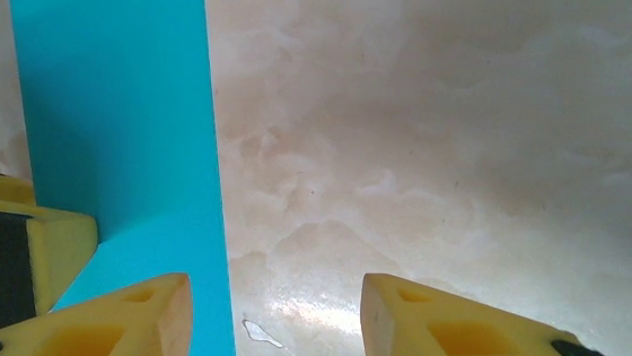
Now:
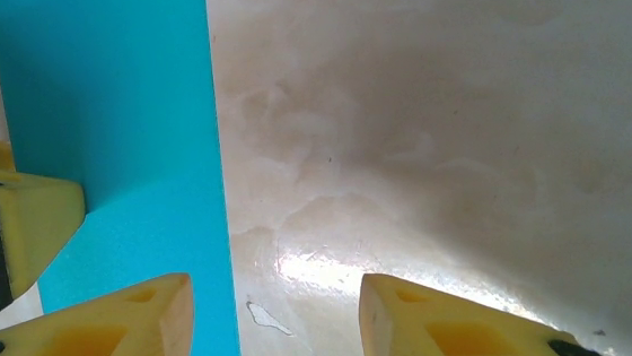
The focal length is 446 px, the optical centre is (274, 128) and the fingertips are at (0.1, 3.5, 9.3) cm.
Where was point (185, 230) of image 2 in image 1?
[189, 256]
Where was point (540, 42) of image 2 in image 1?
[470, 100]
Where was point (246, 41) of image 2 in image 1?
[243, 94]
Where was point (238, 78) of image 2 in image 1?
[236, 125]
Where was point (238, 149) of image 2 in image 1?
[236, 184]
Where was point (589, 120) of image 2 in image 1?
[509, 160]
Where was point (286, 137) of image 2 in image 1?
[276, 174]
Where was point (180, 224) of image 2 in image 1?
[184, 250]
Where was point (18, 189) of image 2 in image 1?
[46, 221]
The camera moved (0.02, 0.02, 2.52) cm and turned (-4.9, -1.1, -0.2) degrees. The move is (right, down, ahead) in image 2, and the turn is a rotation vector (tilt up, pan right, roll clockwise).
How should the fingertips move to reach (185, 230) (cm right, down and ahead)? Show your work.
In image 1: (189, 256)
Lens distortion: small
With the camera's turn undone = (189, 256) rotated by (4.9, 1.1, 0.2) degrees = (199, 215)
Parallax in y = 215 - 230 = -15 px
Pixels from centre = 215 - 128 = 87 px
Depth = (focal length * move down - pixels from centre * move ahead) / parallax = (446 * 0.02 - 87 * 2.52) / (-15) = (8.92 - 219.24) / (-15) = -210.32 / (-15) = 14.0 cm
Right of the camera = (x - centre x) * depth / focal length = (185 - 274) * 14.0 / 446 = -2.8 cm
Down from the camera = (y - centre y) * depth / focal length = (230 - 128) * 14.0 / 446 = 3.2 cm
From the fingertips = (right, down, depth) - fingertips = (-2.8, 3.2, 14.0) - (0.1, 3.5, 9.3) = (-2.9, -0.3, 4.7) cm
Would closing now pinch that exact spot? no
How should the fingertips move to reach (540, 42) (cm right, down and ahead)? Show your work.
In image 1: (470, 100)
Lens distortion: small
With the camera's turn undone = (470, 100) rotated by (4.9, 1.1, 0.2) degrees = (482, 62)
Parallax in x = 482 - 540 = -58 px
Pixels from centre = 482 - 274 = 208 px
Depth = (focal length * move right - pixels from centre * move ahead) / parallax = (446 * 0.02 - 208 * 2.52) / (-58) = (8.92 - 524.16) / (-58) = -515.24 / (-58) = 8.9 cm
Right of the camera = (x - centre x) * depth / focal length = (540 - 274) * 8.9 / 446 = 5.3 cm
Down from the camera = (y - centre y) * depth / focal length = (42 - 128) * 8.9 / 446 = -1.7 cm
From the fingertips = (right, down, depth) - fingertips = (5.3, -1.7, 8.9) - (0.1, 3.5, 9.3) = (5.2, -5.2, -0.4) cm
Would closing now pinch that exact spot? no
